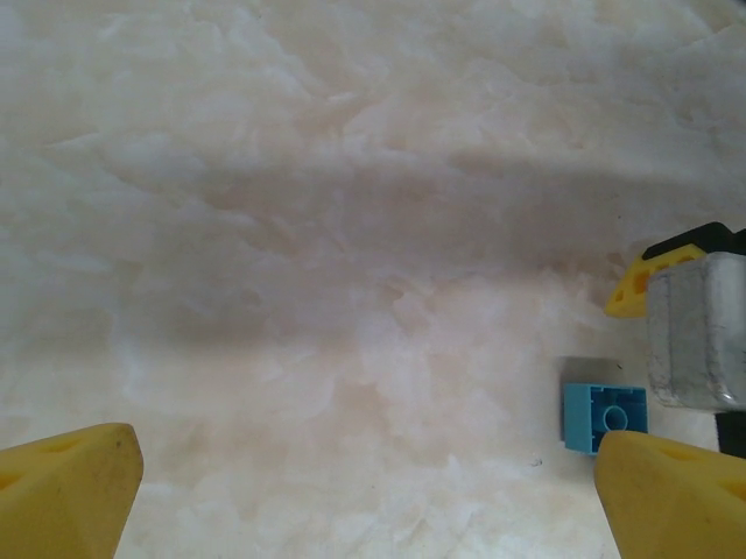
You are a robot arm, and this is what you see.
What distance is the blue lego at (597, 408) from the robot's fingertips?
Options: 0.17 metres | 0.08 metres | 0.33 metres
0.17 metres

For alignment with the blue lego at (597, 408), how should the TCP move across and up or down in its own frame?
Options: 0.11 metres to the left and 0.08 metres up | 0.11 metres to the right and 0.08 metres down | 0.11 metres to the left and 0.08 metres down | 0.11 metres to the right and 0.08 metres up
0.11 metres to the right and 0.08 metres down

